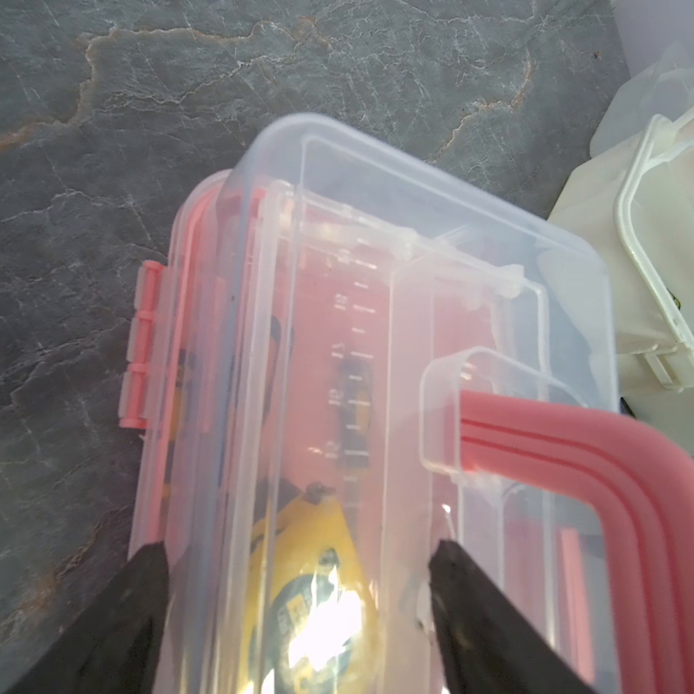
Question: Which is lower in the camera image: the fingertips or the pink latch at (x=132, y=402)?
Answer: The fingertips.

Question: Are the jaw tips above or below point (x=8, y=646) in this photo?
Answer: Above.

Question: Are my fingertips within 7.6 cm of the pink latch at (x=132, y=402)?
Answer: No.

